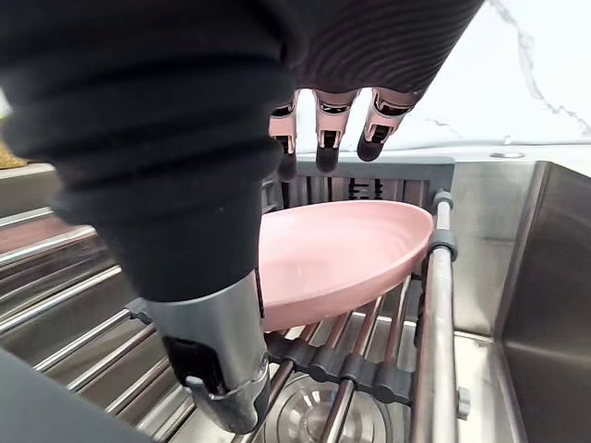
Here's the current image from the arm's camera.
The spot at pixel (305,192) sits fifteen inches from the camera.
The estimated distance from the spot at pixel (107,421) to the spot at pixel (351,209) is ten inches.
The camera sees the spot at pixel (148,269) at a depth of two inches.
